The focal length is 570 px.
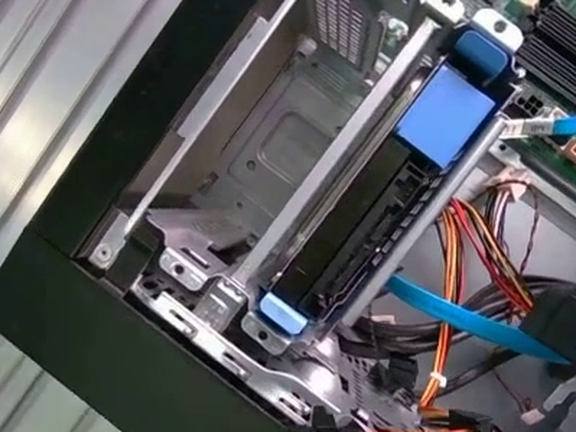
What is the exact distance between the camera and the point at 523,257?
0.332 metres

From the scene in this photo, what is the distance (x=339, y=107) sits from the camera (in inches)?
13.45

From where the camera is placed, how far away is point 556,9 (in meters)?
0.312

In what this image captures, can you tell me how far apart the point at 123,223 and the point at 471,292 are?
0.678 ft

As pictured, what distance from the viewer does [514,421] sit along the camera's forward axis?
0.337 metres

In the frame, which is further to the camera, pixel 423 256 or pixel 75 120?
pixel 75 120

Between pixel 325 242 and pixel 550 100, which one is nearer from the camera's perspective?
pixel 325 242

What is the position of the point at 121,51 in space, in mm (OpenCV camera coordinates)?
(-105, -104, 362)

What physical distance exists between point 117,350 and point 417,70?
137mm

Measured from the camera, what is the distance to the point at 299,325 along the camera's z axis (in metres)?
0.186

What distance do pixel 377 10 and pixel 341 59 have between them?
104mm

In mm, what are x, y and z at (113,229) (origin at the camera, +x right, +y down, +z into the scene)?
(-57, 4, 186)

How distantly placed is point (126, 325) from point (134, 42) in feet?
0.772

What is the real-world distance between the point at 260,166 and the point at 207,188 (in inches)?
1.38

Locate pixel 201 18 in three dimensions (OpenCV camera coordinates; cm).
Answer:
(-2.7, -6.0, 17.6)

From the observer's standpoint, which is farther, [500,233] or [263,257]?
[500,233]

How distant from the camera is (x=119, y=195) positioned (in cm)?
18.1

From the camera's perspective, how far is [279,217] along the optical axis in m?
0.195

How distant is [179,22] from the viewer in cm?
17.7

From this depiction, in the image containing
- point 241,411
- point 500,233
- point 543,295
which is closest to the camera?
point 543,295

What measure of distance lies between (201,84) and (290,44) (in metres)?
0.157

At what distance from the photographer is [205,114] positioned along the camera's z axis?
183 millimetres

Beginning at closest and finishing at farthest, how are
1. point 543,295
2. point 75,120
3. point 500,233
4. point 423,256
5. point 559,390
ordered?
point 543,295, point 559,390, point 500,233, point 423,256, point 75,120
